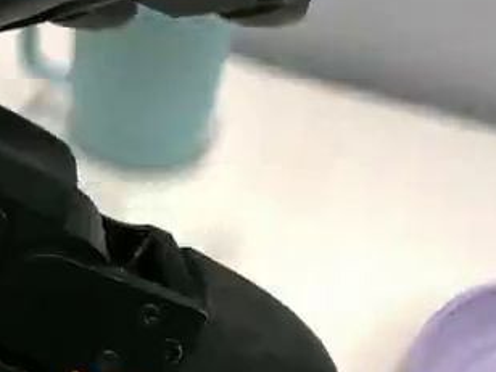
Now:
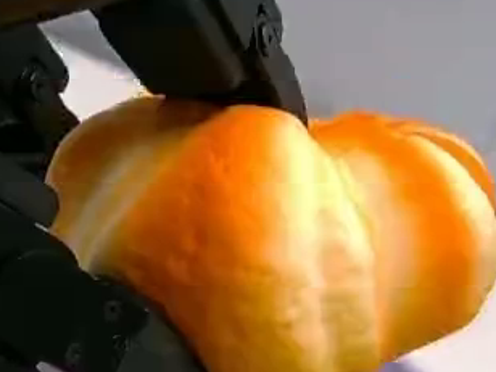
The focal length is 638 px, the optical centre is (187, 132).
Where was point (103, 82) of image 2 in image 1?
[345, 112]
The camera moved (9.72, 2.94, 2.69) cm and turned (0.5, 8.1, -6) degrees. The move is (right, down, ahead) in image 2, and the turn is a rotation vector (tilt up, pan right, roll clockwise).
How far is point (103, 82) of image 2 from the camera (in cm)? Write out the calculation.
Match in image 1: (345, 112)
Lens distortion: small
Corrected for the turn = (345, 112) rotated by (-0.5, -8.1, 6) degrees = (253, 130)
Disparity in x = 253 - 103 = 150 px
Pixels from centre = 253 - 187 = 66 px
Depth = (focal length × move right - pixels from centre × move ahead) / disparity = (638 × 9.72 - 66 × 2.69) / 150 = (6201.36 - 177.54) / 150 = 6023.82 / 150 = 40.2 cm
